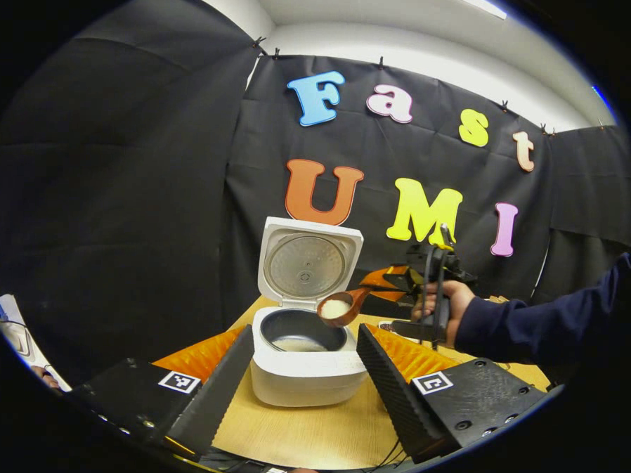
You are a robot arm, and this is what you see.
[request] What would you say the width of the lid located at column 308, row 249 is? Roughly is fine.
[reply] 22 centimetres
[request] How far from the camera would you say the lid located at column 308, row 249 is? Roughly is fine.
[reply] 49 centimetres
